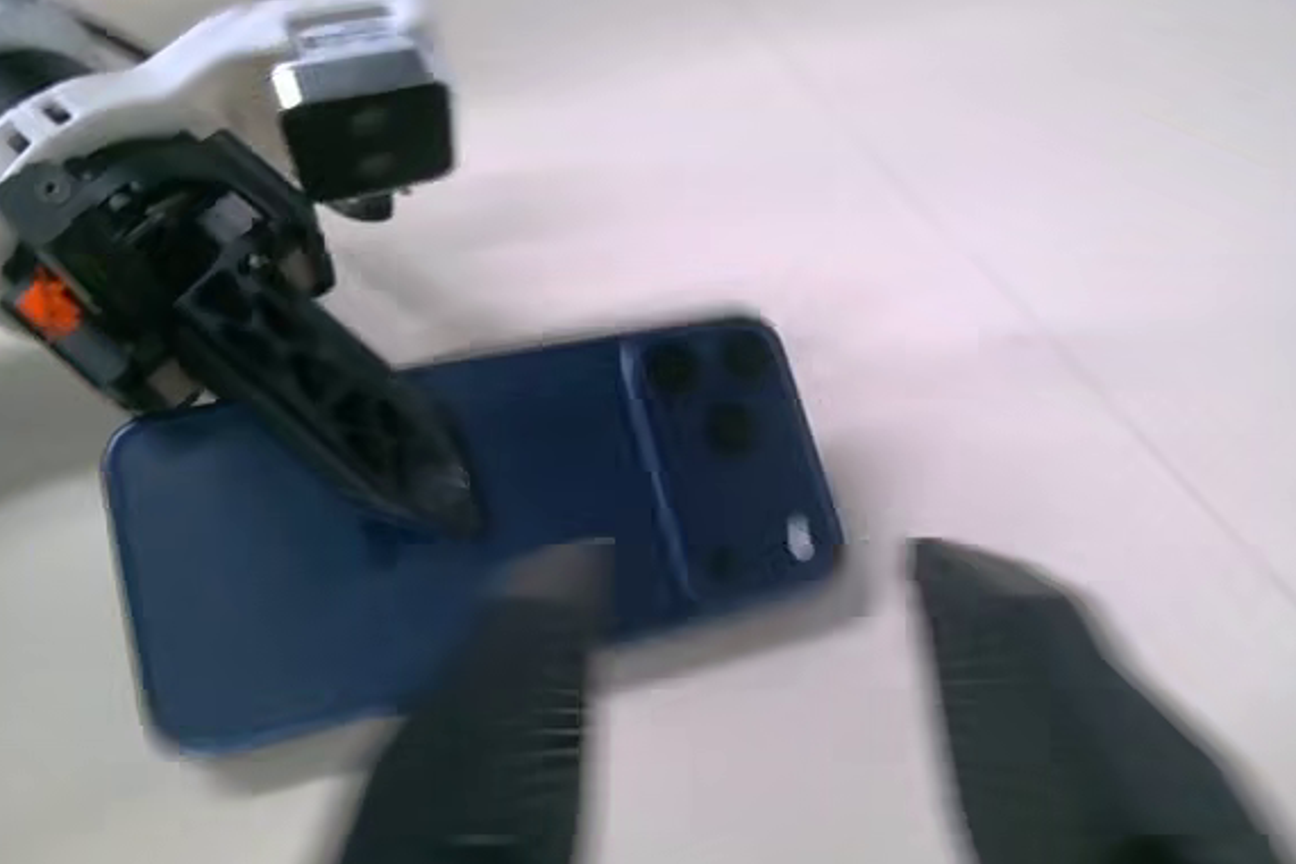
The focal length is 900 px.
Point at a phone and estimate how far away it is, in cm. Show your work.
Location: (725, 536)
Edges: (124, 596), (823, 469)
Size in pixels = √((823 − 124)² + (596 − 469)²) = 710 px
True size ≈ 16.1 cm
Depth = focal length × true size ÷ size in pixels = 900 × 16.1 ÷ 710 = 20.4 cm
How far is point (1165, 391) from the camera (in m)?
0.286
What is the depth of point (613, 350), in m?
0.220
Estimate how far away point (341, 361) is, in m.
0.187
